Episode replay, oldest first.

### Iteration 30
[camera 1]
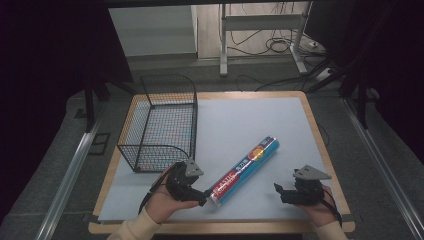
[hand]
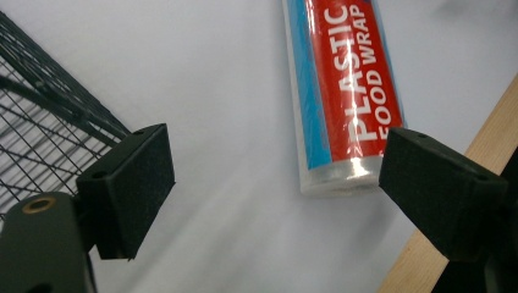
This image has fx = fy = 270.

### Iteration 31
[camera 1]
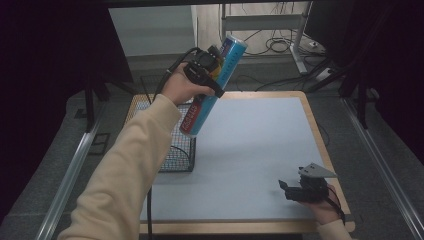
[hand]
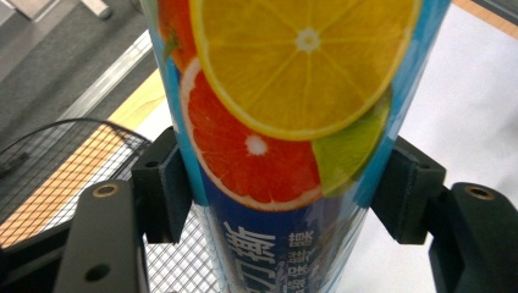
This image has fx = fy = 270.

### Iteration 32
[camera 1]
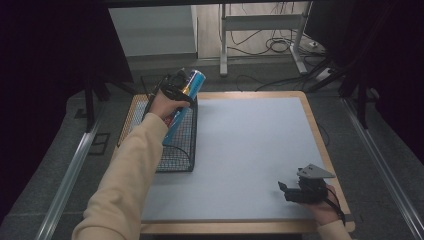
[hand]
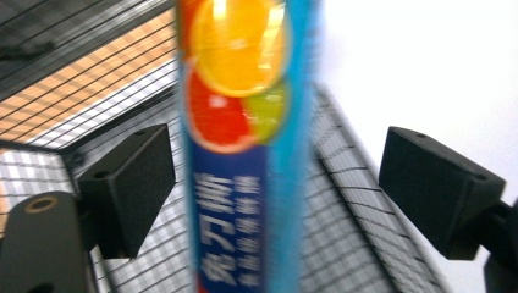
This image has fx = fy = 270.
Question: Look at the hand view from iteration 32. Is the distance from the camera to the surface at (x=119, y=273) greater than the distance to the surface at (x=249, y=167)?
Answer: yes

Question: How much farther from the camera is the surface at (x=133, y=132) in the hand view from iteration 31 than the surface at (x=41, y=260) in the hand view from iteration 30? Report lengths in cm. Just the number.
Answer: 33.4

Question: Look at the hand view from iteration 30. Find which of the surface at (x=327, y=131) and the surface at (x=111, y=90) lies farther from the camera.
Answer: surface at (x=111, y=90)

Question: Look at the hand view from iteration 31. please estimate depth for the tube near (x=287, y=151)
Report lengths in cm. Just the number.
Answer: 5.8

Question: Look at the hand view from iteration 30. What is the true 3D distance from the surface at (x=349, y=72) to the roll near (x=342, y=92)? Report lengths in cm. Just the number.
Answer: 1.1

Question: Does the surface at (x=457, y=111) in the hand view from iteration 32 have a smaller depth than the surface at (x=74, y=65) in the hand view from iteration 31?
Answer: yes

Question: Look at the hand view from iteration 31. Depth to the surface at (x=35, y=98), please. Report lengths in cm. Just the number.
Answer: 129.4

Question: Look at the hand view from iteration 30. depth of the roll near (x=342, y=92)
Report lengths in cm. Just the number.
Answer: 13.0

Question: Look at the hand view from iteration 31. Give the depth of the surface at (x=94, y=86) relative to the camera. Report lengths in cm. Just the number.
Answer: 125.1

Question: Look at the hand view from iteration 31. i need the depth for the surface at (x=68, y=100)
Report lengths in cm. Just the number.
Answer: 126.3

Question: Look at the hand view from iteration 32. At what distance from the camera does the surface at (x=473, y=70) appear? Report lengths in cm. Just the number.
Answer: 22.2

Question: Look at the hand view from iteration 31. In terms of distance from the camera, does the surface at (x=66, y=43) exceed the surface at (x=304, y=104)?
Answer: yes

